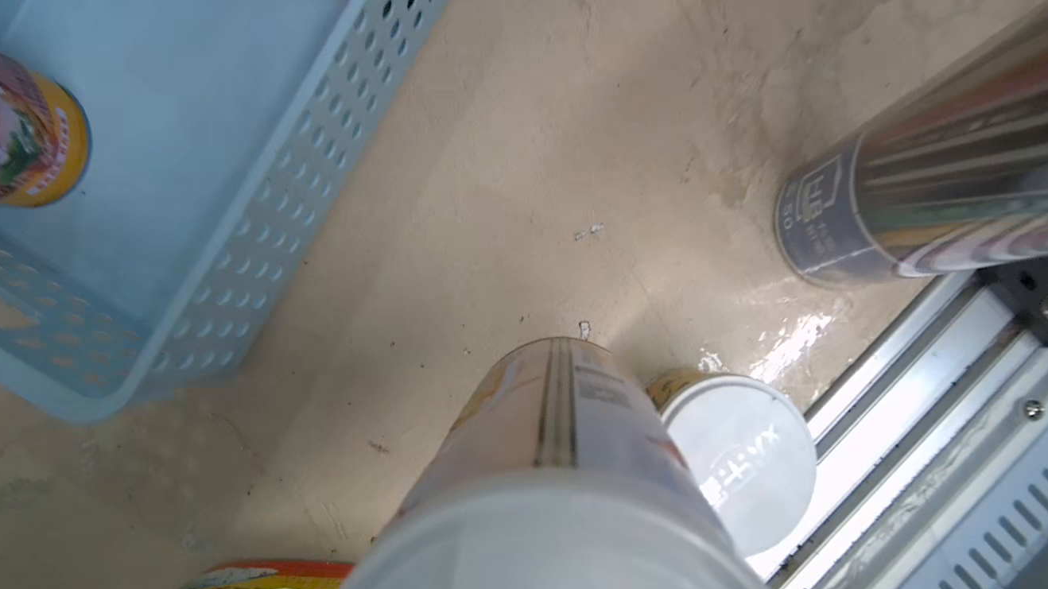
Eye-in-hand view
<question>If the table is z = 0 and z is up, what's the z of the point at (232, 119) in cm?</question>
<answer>0.0</answer>
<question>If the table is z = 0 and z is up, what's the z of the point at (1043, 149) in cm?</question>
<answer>14.4</answer>
